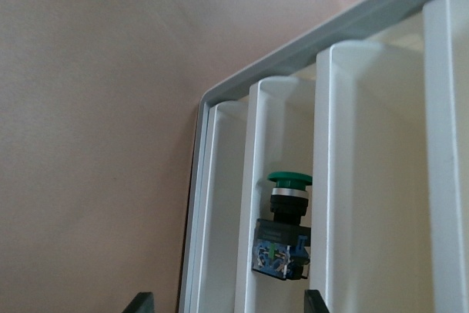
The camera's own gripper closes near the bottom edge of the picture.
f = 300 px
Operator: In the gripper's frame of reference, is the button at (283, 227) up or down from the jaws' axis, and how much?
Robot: Up by 3.2 cm.
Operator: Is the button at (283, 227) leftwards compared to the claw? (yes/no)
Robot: No.
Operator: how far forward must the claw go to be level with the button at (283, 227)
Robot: 4.3 cm.
